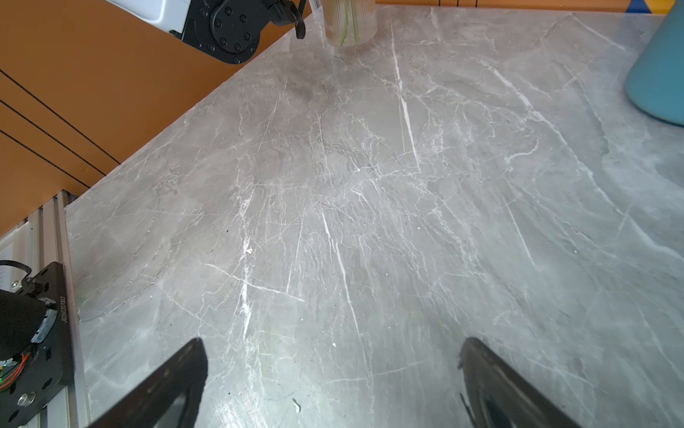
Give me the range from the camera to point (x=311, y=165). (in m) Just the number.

0.333

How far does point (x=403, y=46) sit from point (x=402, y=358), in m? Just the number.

0.431

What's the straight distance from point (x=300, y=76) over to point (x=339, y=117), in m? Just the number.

0.163

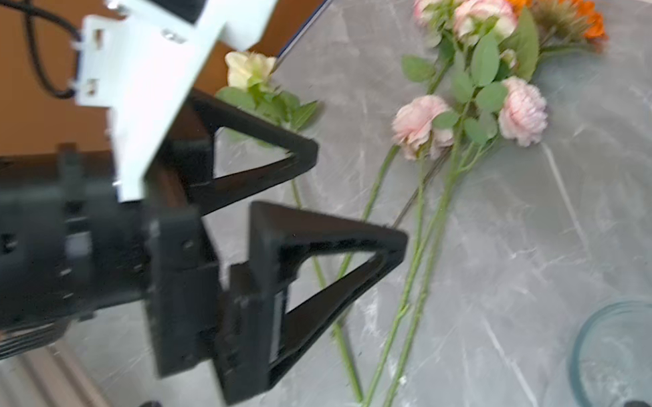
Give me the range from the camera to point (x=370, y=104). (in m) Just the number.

0.586

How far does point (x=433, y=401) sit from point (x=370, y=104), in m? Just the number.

0.343

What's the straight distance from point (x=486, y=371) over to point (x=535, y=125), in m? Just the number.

0.232

